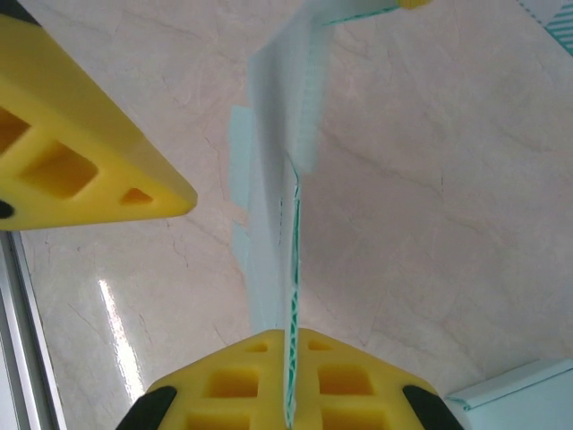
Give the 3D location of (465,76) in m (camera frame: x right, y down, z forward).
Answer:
(0.234, -0.179, 0.446)

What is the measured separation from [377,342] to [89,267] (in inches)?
11.99

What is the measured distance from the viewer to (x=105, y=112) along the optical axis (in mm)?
79

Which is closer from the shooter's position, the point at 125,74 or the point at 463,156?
the point at 463,156

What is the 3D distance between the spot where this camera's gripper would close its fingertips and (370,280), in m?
0.283

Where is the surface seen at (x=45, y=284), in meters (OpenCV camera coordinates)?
(-0.247, 0.071, 0.362)

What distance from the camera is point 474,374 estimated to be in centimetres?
32.8

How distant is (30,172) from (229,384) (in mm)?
56

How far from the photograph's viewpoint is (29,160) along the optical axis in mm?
62

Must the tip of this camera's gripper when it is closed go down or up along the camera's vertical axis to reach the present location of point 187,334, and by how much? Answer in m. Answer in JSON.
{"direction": "down", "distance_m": 0.081}

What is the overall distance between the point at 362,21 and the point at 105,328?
49.4 cm

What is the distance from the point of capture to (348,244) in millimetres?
373

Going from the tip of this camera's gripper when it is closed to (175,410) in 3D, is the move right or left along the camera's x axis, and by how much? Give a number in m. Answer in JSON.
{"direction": "left", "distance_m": 0.019}

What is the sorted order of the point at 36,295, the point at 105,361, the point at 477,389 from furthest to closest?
the point at 36,295
the point at 105,361
the point at 477,389

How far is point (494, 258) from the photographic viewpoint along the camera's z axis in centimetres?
36.5

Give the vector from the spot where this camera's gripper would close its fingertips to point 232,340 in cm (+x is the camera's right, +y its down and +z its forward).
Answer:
(-5.0, 8.6, 24.8)

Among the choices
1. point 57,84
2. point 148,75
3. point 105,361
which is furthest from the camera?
point 148,75

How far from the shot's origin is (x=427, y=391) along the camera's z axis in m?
0.061

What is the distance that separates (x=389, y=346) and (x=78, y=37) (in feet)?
1.806

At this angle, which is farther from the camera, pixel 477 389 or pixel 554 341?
pixel 554 341

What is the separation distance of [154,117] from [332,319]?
31.5cm

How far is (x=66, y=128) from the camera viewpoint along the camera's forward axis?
60 millimetres

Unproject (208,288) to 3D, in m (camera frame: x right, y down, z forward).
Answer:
(-0.076, 0.074, 0.359)

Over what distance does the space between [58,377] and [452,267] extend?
1.323 feet

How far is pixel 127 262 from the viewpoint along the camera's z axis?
369mm

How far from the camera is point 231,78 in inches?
17.74
